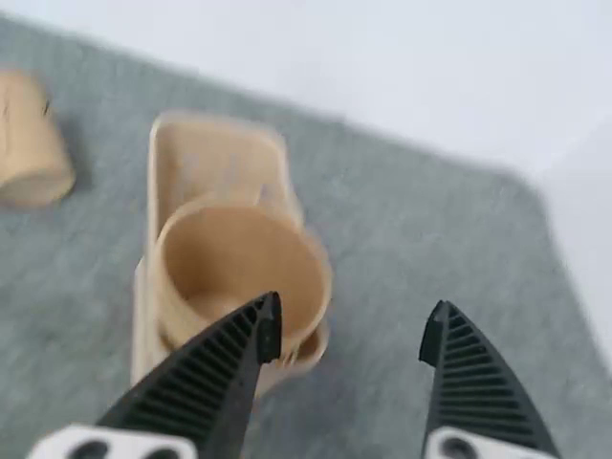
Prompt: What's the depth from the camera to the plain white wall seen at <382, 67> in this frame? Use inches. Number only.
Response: 20.2

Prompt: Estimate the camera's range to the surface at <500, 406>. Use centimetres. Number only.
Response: 8.4

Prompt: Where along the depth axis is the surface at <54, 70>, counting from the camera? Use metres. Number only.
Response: 0.431

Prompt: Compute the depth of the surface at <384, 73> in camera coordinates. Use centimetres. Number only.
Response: 51.9

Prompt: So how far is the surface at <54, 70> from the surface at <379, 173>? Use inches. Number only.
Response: 14.0

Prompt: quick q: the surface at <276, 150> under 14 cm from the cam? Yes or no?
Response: No.

